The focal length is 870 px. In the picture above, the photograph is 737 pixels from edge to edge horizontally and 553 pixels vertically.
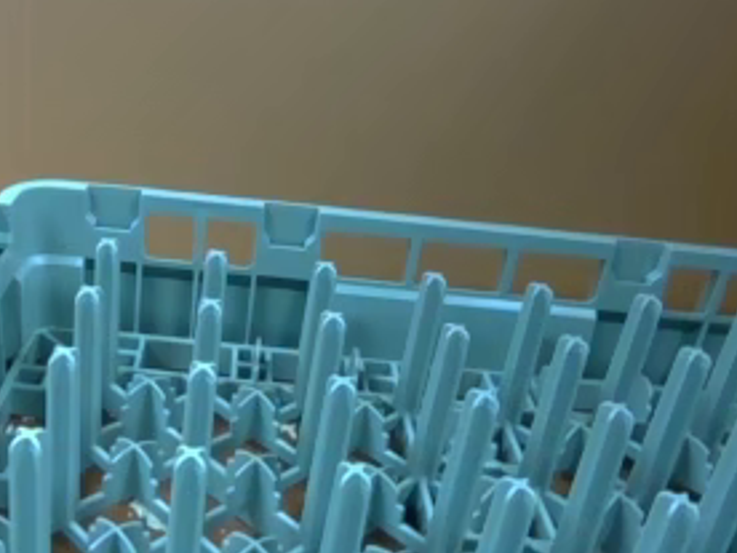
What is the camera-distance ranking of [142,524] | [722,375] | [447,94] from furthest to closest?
[447,94]
[722,375]
[142,524]

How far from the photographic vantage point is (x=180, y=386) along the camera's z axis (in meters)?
0.442

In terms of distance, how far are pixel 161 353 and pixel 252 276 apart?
0.216 feet

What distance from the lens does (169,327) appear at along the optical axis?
47.1 centimetres

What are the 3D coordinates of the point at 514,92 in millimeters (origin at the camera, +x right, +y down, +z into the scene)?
(92, -121, 596)

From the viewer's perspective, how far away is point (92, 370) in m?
0.388

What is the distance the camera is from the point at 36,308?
437 millimetres

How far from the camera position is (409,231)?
1.538 feet

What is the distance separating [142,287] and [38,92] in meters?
0.184

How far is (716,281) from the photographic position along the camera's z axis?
0.512 metres

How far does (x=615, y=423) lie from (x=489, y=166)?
0.883 feet

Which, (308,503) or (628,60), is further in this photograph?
(628,60)

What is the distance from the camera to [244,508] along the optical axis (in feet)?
1.240

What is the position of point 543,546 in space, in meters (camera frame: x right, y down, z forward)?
(0.074, 0.118, 0.393)

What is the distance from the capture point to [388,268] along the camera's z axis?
501 mm

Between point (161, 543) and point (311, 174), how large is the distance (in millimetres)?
315

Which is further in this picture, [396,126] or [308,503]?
[396,126]

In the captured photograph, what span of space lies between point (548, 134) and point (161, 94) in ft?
0.858

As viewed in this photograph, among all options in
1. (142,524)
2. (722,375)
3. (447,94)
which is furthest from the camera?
(447,94)

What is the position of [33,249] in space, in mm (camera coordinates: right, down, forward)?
(-175, -14, 430)

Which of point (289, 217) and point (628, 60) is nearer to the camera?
point (289, 217)

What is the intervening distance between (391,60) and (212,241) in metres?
0.192

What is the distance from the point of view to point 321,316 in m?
0.445
